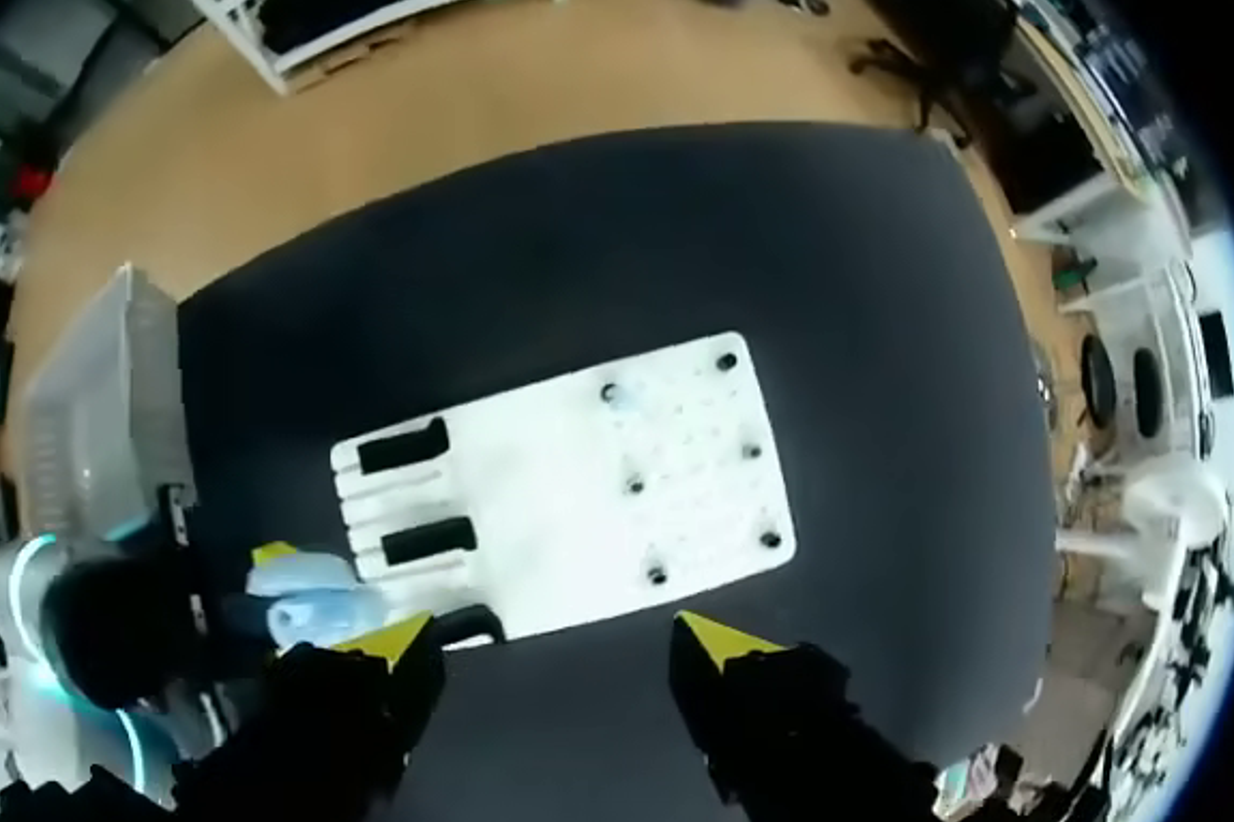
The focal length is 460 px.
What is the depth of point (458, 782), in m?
0.29
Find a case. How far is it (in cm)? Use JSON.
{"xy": [314, 599], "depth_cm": 15.2}
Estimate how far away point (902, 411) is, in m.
0.29
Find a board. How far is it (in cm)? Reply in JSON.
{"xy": [563, 486], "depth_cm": 28.8}
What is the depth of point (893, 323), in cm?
29.0
